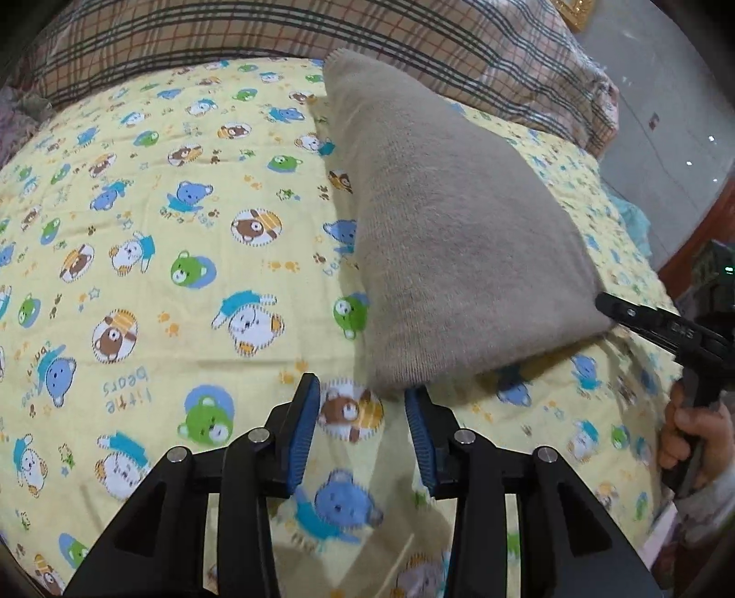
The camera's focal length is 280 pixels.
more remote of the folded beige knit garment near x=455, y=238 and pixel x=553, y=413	pixel x=553, y=413
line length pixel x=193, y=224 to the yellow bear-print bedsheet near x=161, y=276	37 mm
